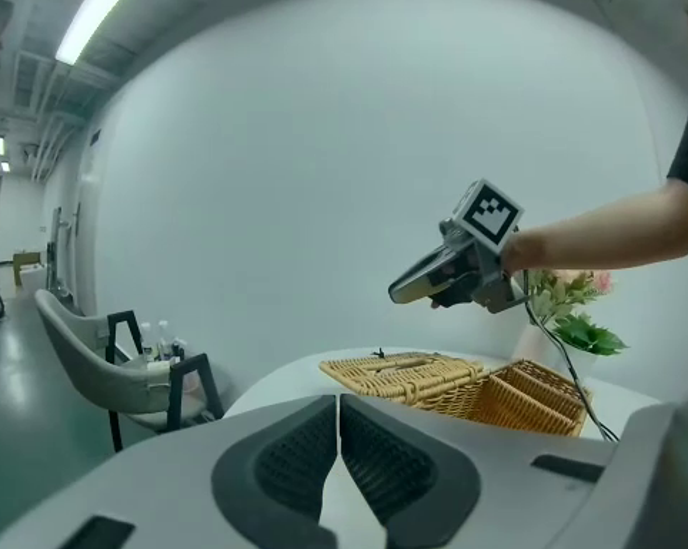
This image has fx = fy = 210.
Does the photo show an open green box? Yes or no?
No
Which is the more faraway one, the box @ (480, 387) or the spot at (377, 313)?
The spot at (377, 313)
